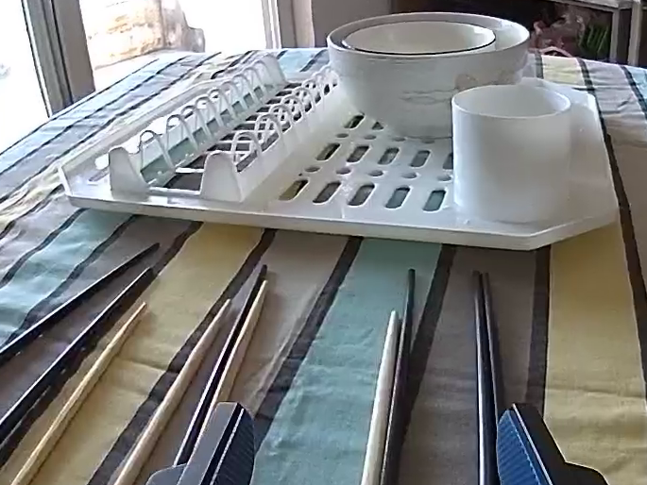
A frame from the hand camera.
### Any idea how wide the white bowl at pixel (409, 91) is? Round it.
about 13 cm

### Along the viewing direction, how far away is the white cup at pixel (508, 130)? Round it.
about 29 cm

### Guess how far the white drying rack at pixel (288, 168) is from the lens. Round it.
about 40 cm

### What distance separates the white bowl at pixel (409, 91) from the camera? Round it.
about 38 cm

